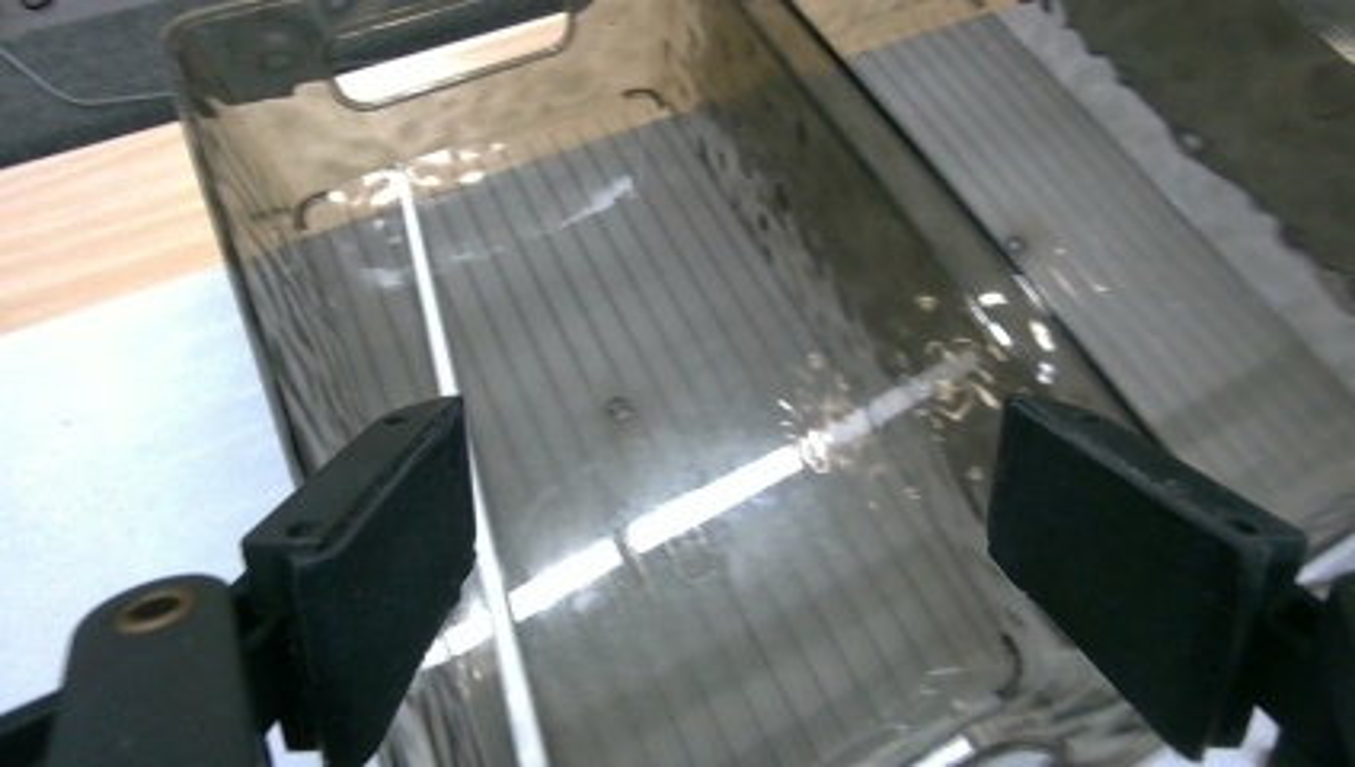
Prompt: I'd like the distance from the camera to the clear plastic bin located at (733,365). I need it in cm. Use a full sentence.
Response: The estimated depth of the clear plastic bin located at (733,365) from the camera is 23.6 centimetres.

